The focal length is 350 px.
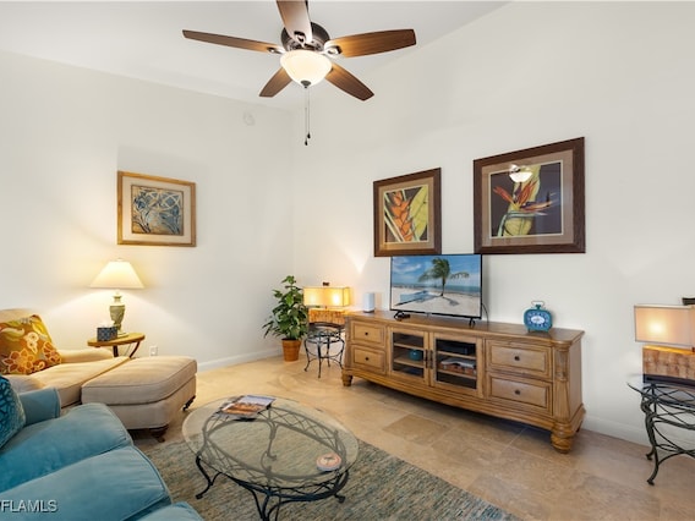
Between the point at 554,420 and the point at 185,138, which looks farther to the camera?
the point at 185,138

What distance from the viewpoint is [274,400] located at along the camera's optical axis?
2.29m

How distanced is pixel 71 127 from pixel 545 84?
442cm

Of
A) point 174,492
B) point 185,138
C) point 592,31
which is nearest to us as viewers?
point 174,492

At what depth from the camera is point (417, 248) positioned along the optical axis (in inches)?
142

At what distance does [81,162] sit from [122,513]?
369cm

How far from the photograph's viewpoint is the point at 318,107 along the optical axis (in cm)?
472

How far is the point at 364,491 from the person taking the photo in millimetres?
1935

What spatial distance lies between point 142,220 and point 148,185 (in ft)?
1.33

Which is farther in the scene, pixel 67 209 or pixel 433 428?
pixel 67 209

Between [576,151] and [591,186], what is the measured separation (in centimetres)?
29

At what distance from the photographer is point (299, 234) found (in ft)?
16.7

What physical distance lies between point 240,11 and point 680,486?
174 inches

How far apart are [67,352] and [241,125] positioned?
3170 mm

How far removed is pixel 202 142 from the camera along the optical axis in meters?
4.40

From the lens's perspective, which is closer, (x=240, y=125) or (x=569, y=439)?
(x=569, y=439)

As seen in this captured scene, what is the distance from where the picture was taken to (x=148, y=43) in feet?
11.2

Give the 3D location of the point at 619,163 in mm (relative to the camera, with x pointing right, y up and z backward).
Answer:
(1927, 688, -2391)

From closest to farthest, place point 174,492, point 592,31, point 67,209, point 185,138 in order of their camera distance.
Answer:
point 174,492 < point 592,31 < point 67,209 < point 185,138

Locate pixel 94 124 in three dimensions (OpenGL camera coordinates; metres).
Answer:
(-2.59, 1.41, -3.76)

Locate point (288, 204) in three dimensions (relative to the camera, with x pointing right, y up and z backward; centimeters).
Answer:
(-85, 81, -513)

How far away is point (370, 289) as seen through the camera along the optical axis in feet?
13.5

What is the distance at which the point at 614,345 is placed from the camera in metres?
2.40
